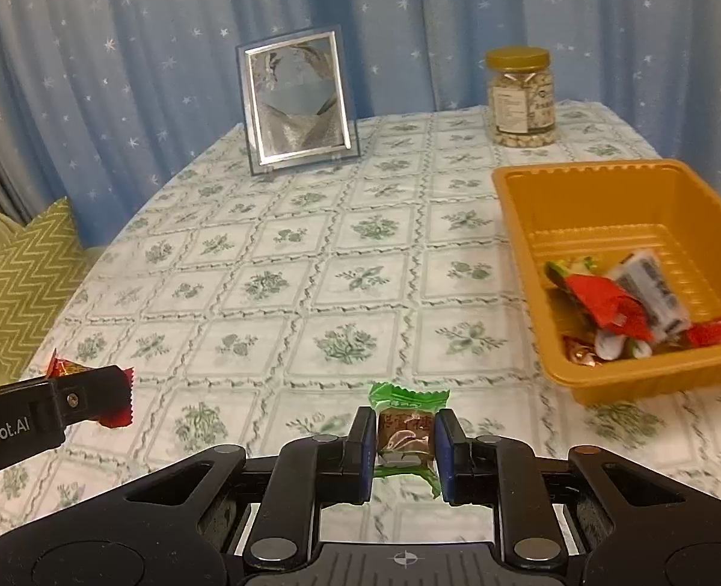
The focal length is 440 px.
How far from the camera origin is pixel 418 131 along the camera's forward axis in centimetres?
72.6

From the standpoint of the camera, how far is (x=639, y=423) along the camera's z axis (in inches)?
9.28

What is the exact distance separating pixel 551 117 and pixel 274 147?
1.356ft

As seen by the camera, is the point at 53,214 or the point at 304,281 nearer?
the point at 304,281

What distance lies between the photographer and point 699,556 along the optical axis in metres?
0.042

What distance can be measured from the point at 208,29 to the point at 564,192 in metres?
0.809

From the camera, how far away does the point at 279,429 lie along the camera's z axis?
12.02 inches

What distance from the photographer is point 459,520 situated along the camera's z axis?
0.224 metres

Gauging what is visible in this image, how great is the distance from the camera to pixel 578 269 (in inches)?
13.49

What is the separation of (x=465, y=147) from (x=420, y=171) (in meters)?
0.096

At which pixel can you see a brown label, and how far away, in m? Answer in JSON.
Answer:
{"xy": [404, 431], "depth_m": 0.128}

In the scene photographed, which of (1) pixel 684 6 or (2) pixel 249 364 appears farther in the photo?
(1) pixel 684 6

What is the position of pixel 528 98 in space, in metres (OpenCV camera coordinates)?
(0.224, -0.271, 0.548)

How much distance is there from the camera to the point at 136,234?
2.060ft

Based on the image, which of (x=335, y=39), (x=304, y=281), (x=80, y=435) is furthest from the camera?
(x=335, y=39)

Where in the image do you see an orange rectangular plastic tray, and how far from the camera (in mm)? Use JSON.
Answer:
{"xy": [671, 371], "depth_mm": 196}

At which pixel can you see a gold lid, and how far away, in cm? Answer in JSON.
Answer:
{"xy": [517, 59], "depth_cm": 53.2}

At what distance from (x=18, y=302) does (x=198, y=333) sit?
0.827 metres

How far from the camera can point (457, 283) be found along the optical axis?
389 mm

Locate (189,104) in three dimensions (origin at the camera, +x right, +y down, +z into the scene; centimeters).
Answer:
(-40.3, -43.3, 92.7)
